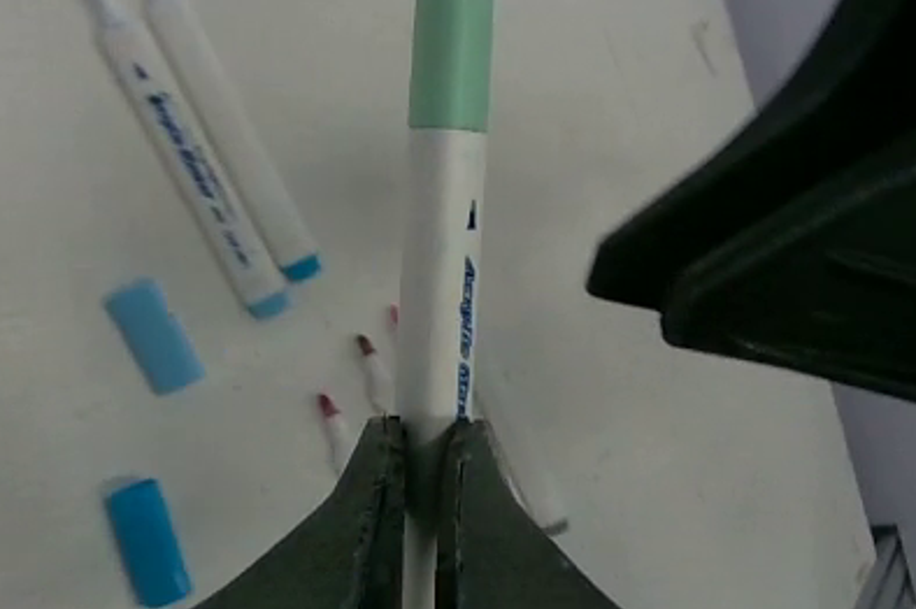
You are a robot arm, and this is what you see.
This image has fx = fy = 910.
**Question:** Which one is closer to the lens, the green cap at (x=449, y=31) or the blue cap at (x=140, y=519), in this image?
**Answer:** Looks like the green cap.

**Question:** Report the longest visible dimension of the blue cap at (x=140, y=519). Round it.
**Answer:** Maybe 3cm.

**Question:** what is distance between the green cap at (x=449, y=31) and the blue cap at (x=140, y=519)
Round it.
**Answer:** Best guess: 15cm.

